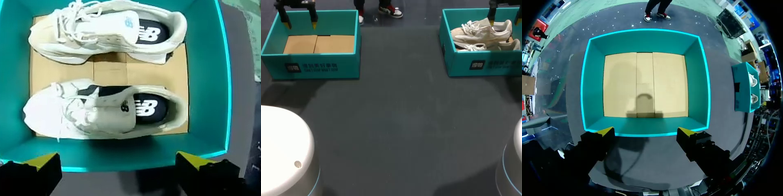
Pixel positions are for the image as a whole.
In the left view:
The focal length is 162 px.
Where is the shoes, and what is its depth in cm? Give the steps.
Location: (99, 108)
Endpoints: (105, 86), (105, 139)
Size in pixels = 139 - 86 = 53 px
Real size ≈ 8.4 cm
Distance from the camera = focal length · real size / size in pixels = 162 · 8.4 / 53 = 25.7 cm
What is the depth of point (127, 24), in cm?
24.1
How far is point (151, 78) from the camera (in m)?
0.334
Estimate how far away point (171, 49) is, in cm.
25.8
